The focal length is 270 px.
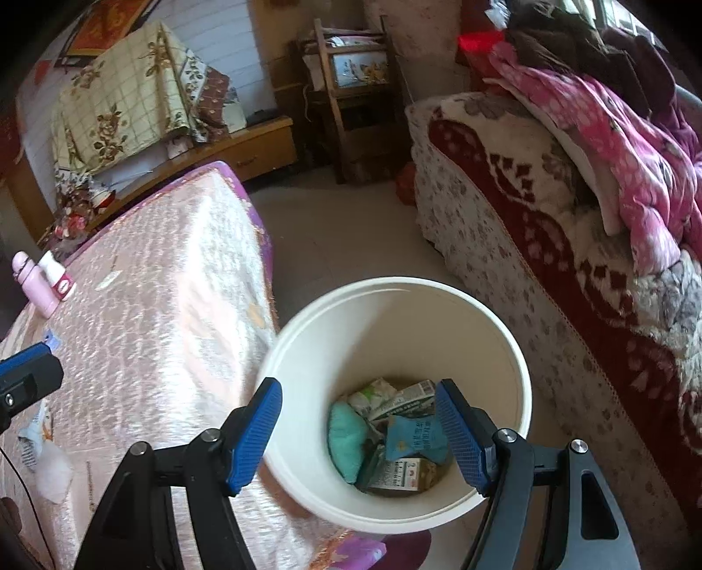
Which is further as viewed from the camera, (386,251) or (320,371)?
(386,251)

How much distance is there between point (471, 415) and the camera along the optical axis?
8.2 centimetres

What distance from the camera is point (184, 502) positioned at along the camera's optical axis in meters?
0.11

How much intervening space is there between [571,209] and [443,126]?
300mm

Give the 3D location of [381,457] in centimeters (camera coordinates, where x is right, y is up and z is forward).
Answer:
(3.8, -21.9, 35.3)

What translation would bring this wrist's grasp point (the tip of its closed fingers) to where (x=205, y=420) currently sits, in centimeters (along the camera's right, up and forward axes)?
(-11.8, -5.0, 4.4)

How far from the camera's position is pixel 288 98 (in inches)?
47.19

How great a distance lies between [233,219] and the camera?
48.7cm

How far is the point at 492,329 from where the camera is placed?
0.25 metres

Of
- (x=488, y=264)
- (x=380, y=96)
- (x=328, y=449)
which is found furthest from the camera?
(x=380, y=96)

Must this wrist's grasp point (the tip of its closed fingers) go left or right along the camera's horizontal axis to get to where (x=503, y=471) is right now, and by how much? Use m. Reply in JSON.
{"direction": "right", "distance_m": 0.039}

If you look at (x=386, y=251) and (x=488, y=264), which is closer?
(x=488, y=264)

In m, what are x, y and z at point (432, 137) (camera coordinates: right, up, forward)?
(0.163, 0.361, 0.470)

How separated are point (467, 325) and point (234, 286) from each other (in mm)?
330

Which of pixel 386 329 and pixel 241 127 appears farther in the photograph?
pixel 241 127

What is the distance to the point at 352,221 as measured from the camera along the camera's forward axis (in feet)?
3.48

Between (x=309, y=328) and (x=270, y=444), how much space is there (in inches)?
5.36

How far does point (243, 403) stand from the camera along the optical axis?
254mm

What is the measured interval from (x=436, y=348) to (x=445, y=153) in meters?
0.39

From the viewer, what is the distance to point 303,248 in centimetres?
100.3

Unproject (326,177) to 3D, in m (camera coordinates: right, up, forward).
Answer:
(-0.164, 0.748, 1.400)

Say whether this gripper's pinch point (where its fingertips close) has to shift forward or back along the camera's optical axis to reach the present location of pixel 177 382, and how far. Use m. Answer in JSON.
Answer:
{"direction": "forward", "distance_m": 0.039}

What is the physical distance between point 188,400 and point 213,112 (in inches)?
58.17

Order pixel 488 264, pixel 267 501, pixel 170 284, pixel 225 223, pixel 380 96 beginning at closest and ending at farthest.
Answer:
pixel 267 501 → pixel 170 284 → pixel 225 223 → pixel 488 264 → pixel 380 96

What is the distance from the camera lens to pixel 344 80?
913 millimetres

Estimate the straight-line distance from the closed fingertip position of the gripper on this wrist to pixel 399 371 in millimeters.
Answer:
312

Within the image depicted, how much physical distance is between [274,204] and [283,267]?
0.53 meters
